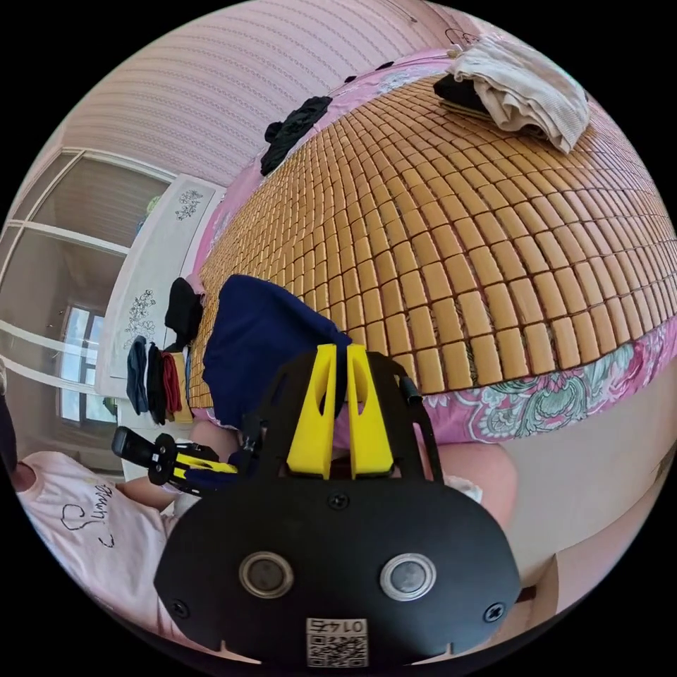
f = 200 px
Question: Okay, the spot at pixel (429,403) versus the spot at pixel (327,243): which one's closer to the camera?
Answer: The spot at pixel (429,403) is closer.

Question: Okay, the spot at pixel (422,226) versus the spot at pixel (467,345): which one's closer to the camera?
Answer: The spot at pixel (467,345) is closer.

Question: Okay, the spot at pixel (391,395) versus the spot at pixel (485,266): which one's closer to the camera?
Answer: The spot at pixel (391,395) is closer.

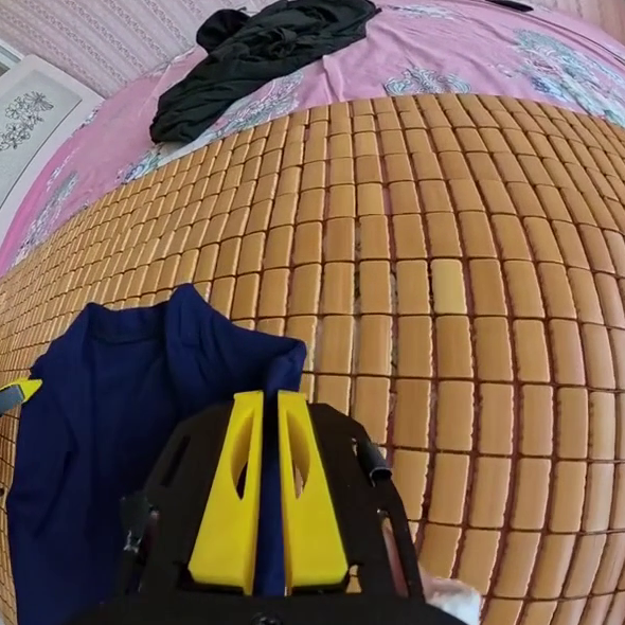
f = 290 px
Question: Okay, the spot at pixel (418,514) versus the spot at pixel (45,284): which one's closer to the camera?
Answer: The spot at pixel (418,514) is closer.

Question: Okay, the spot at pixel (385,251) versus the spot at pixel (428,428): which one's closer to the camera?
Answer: The spot at pixel (428,428) is closer.

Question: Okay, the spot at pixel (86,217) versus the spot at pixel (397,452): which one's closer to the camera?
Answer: The spot at pixel (397,452) is closer.

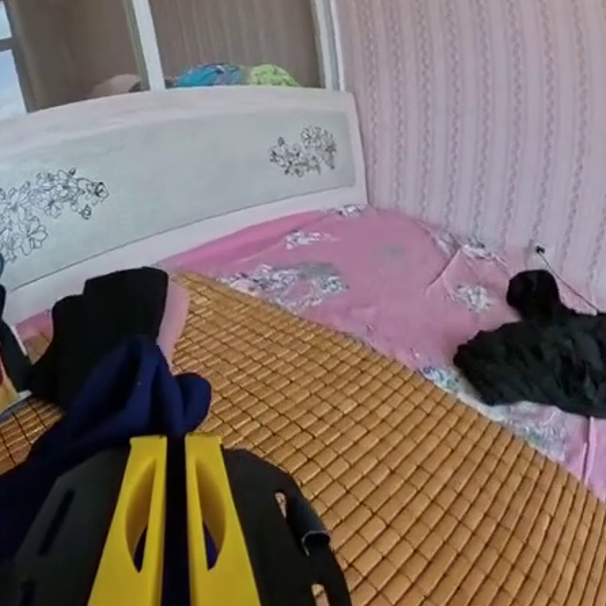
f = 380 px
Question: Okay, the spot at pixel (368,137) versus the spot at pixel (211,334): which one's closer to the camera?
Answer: The spot at pixel (211,334) is closer.

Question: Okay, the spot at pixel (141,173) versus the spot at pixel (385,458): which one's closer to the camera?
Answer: The spot at pixel (385,458) is closer.

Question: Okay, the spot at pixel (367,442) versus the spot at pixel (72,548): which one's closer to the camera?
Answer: The spot at pixel (72,548) is closer.

